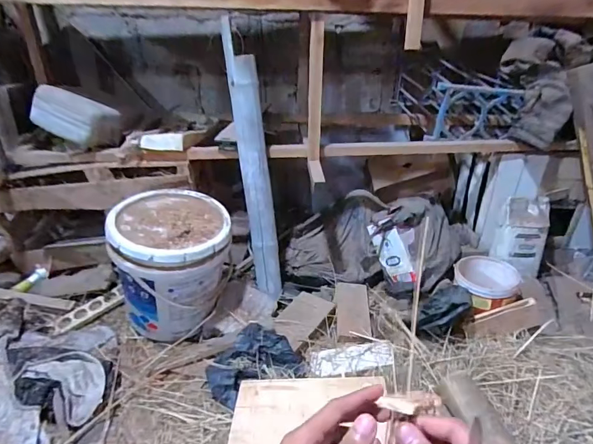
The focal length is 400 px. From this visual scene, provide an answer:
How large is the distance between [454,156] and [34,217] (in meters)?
1.476

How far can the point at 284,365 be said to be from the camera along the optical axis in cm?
104.8

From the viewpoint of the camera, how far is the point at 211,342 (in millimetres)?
1076

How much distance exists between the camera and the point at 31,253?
4.420ft

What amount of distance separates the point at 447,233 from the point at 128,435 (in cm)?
105.3

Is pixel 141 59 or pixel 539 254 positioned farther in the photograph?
pixel 141 59

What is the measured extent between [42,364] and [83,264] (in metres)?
0.424

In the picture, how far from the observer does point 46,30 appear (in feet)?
4.760

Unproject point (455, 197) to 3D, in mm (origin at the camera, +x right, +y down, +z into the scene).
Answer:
(623, -94, 1510)

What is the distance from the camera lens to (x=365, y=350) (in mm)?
1065

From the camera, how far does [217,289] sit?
116.1 centimetres

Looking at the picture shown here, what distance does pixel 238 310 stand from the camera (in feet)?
3.927

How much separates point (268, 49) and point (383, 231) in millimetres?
821

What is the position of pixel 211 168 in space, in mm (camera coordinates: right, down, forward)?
(-306, -196, 1481)

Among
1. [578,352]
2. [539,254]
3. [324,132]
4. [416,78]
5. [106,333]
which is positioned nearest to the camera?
[578,352]

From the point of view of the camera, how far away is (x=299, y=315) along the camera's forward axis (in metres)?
1.167

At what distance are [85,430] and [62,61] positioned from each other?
125.5 centimetres

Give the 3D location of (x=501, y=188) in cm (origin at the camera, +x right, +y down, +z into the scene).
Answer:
(67.2, -10.9, 125.4)

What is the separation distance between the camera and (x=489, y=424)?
0.798m

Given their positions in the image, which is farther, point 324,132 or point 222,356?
point 324,132

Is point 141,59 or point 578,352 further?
point 141,59

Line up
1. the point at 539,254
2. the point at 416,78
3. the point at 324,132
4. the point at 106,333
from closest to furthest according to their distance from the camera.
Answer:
the point at 106,333 → the point at 539,254 → the point at 416,78 → the point at 324,132

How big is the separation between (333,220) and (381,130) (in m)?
0.471
